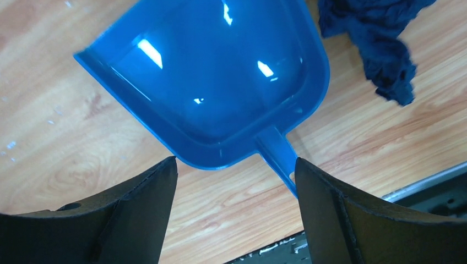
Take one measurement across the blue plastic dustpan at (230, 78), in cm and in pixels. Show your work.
Actual size ≈ 14.0 cm
Edges: (95, 40), (319, 103)
Size in pixels = √((319 - 95)² + (103 - 40)²) = 233 px
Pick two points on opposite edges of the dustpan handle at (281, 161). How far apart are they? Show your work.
Actual size ≈ 2.0 cm
Edges: (273, 169), (294, 151)
Size in pixels = √((294 - 273)² + (169 - 151)²) = 28 px
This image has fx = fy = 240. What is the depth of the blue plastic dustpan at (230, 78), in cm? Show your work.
Depth = focal length × actual size / size in pixels = 240 × 14.0 / 233 = 14.4 cm
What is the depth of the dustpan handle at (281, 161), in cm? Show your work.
Depth = focal length × actual size / size in pixels = 240 × 2.0 / 28 = 17.1 cm
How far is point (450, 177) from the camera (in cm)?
21.8
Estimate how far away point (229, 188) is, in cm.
20.8
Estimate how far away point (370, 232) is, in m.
0.064
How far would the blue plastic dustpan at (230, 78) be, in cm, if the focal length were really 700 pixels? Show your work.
Depth = focal length × actual size / size in pixels = 700 × 14.0 / 233 = 42.1 cm
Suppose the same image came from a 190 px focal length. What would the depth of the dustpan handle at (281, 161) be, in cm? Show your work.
Depth = focal length × actual size / size in pixels = 190 × 2.0 / 28 = 13.6 cm
